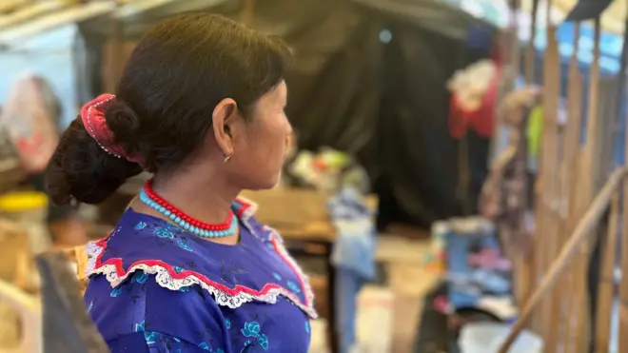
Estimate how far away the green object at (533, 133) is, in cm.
220.7
